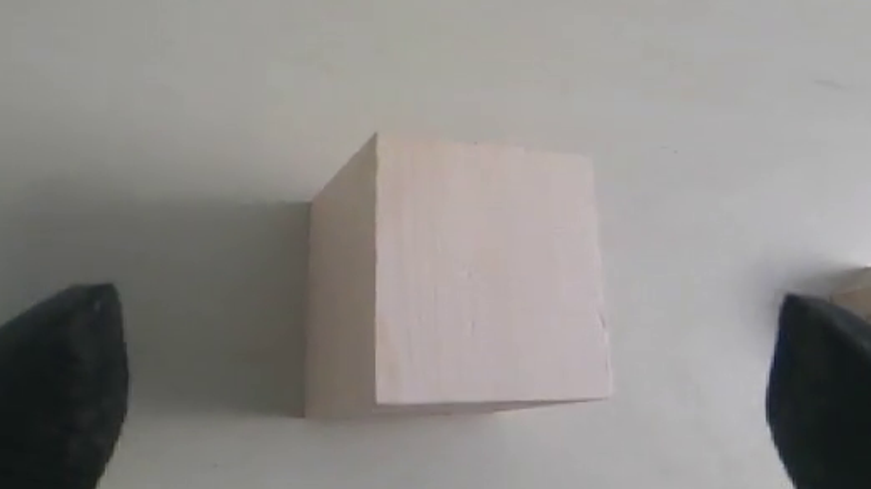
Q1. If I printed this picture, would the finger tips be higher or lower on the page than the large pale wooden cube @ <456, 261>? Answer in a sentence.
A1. In the picture, the finger tips appear lower than the large pale wooden cube @ <456, 261>.

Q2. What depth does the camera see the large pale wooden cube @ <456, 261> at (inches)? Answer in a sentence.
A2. I'd estimate 9.8in.

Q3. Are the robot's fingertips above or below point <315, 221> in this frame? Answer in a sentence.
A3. The robot's fingertips appear below point <315, 221> in the frame.

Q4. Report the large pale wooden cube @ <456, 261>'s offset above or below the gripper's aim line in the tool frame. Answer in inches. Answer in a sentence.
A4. Move the gripper 2.0in down.

